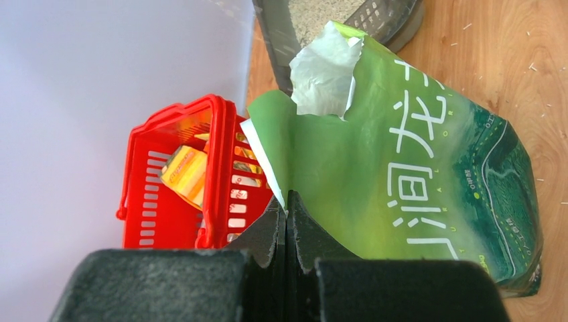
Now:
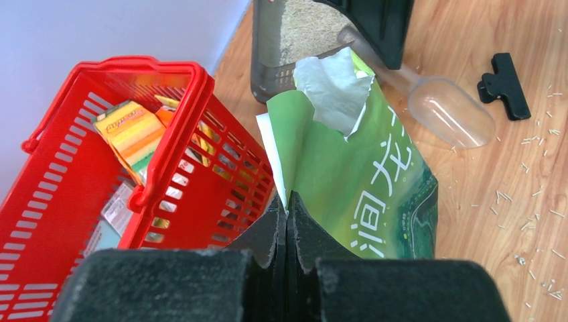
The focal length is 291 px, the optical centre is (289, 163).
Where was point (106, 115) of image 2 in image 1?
[167, 166]
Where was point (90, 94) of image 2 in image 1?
[149, 153]
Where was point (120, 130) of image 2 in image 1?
[180, 176]
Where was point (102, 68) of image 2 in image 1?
[148, 128]
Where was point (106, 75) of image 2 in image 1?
[156, 131]
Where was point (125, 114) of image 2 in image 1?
[180, 160]
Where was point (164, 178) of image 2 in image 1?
[220, 213]
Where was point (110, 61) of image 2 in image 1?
[150, 120]
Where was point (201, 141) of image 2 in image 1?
[245, 164]
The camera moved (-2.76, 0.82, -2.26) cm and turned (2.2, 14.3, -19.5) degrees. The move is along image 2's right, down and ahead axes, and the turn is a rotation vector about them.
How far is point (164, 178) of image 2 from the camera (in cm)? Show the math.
Match in image 1: (220, 213)
Lens distortion: small
Without the rotation = (220, 213) rotated by (-2.2, -14.3, 19.5) degrees = (120, 188)
Shift in x = 120 - 164 = -44 px
Pixels from centre = 120 - 289 = -169 px
Depth = (focal length * move right - pixels from centre * move ahead) / shift = (291 * (-2.76) - (-169) * (-2.26)) / (-44) = (-803.16 - 381.94) / (-44) = -1185.1 / (-44) = 26.9 cm
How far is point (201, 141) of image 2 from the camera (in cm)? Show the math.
Match in image 1: (245, 164)
Lens distortion: small
Without the rotation = (245, 164) rotated by (-2.2, -14.3, 19.5) degrees = (168, 147)
Shift in x = 168 - 201 = -33 px
Pixels from centre = 168 - 289 = -121 px
Depth = (focal length * move right - pixels from centre * move ahead) / shift = (291 * (-2.76) - (-121) * (-2.26)) / (-33) = (-803.16 - 273.46) / (-33) = -1076.62 / (-33) = 32.6 cm
